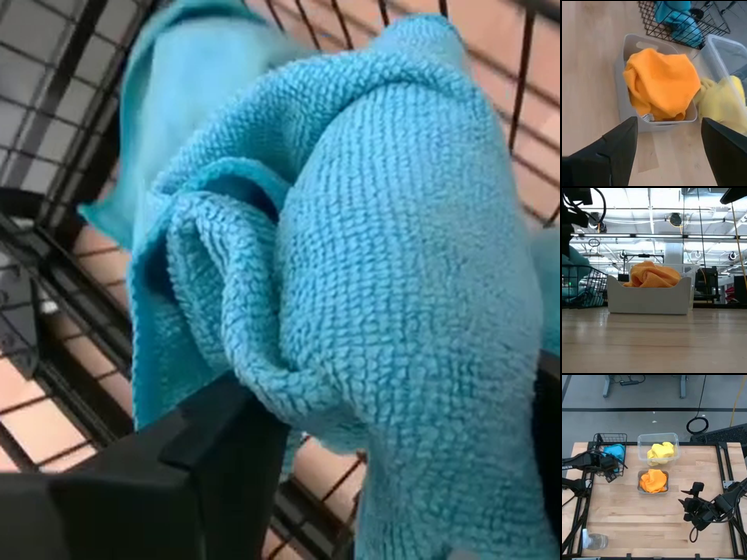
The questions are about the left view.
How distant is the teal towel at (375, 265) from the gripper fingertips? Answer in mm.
approx 40 mm
